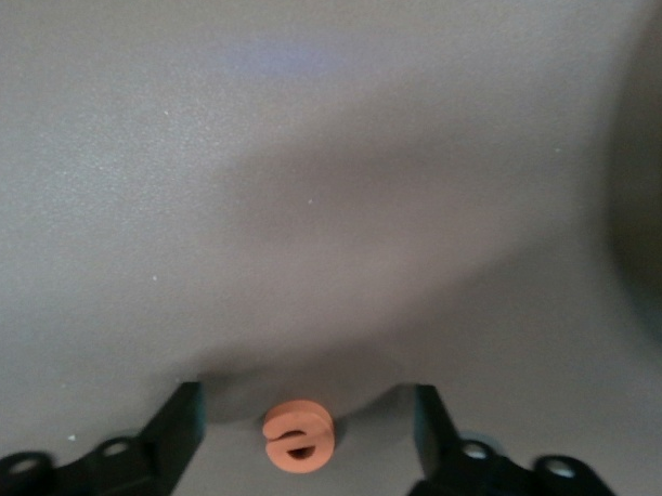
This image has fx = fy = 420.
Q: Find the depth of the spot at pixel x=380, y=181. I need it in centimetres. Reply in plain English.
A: Roughly 13.8 cm.
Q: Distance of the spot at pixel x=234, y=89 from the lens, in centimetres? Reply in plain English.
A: About 13.3 cm from the camera.
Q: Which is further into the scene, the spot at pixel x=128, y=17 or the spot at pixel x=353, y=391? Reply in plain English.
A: That would be the spot at pixel x=353, y=391.
